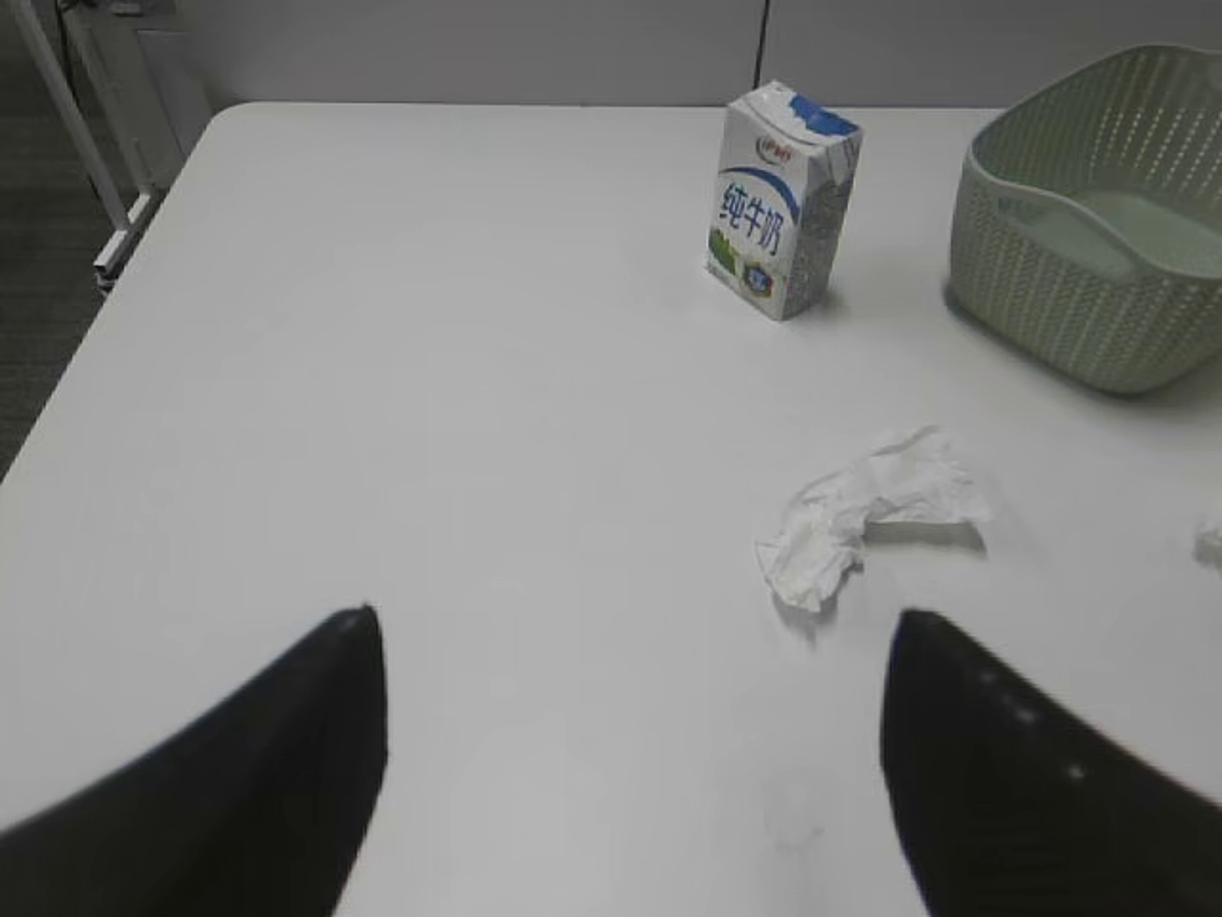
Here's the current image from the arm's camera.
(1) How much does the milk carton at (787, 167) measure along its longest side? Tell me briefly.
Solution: About 114 mm, I think.
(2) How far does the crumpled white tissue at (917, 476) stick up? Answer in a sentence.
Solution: It stands 21 mm high.
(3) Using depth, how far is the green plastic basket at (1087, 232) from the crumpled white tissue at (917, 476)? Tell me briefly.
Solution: About 139 mm.
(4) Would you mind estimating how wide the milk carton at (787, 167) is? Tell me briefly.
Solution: About 70 mm, judging by the image.
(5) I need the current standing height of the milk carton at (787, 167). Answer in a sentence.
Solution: It stands 109 mm high.
